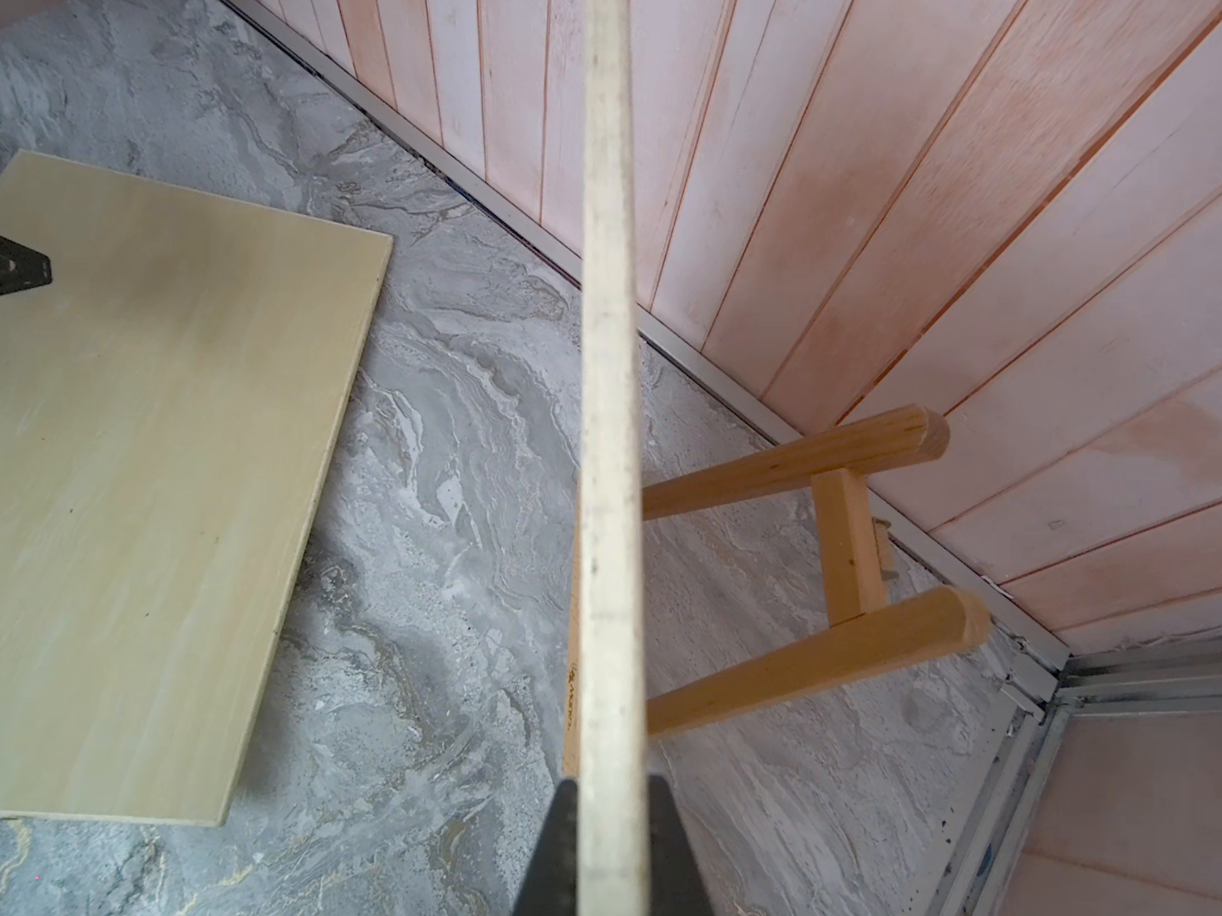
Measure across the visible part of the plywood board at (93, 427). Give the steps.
Real size ≈ 44.7 cm
Endpoints: (4, 814), (150, 182)
Apparent size = √((150 − 4)² + (814 − 182)²) = 649 px
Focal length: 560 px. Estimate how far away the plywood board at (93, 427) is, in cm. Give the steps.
Distance from the camera = focal length × real size / apparent size = 560 × 44.7 / 649 = 38.6 cm
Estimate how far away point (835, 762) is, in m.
0.403
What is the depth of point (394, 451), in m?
0.455
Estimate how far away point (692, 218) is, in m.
0.449
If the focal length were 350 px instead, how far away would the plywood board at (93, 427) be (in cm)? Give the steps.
Distance from the camera = focal length × real size / apparent size = 350 × 44.7 / 649 = 24.1 cm
